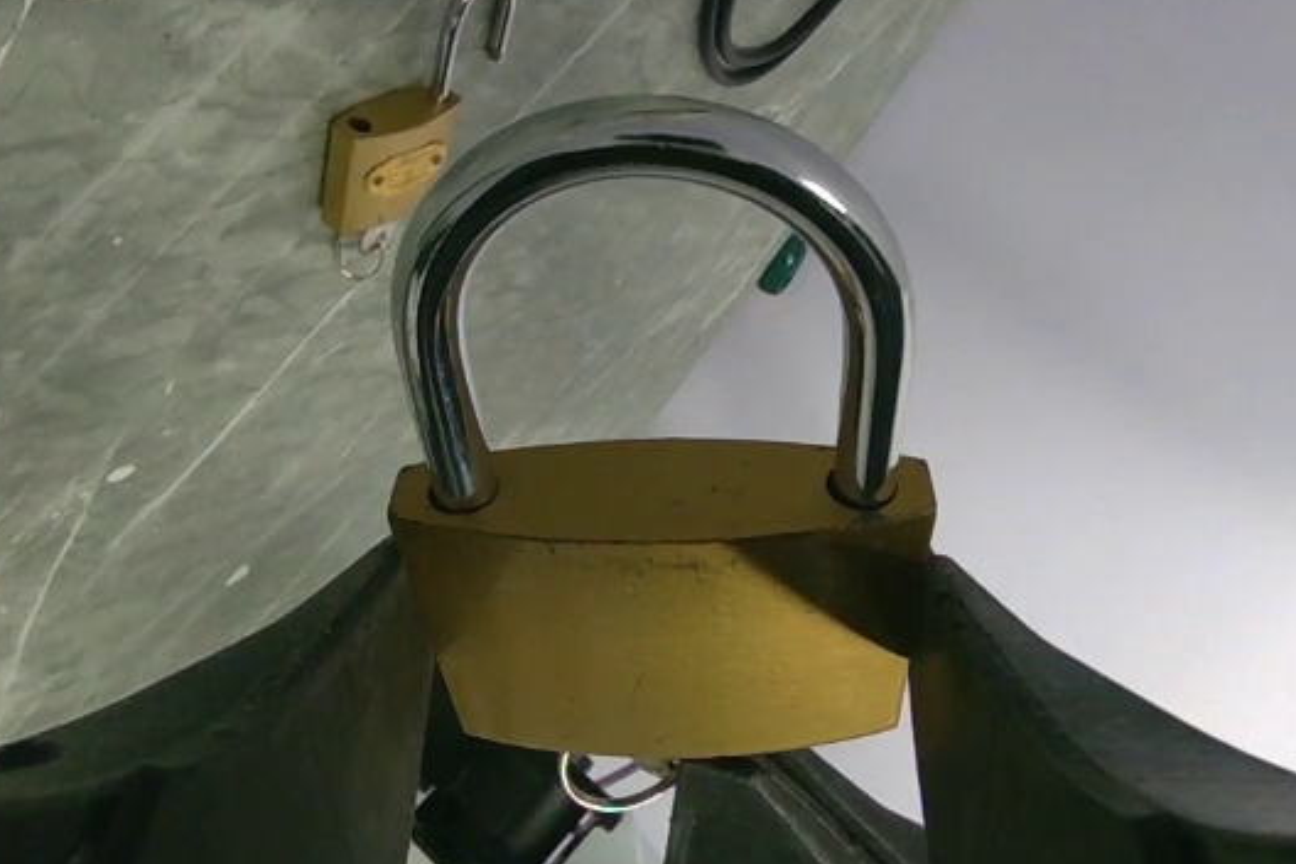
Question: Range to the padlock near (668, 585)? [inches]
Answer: approximately 4.9 inches

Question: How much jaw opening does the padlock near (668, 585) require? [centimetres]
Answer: approximately 5.4 centimetres

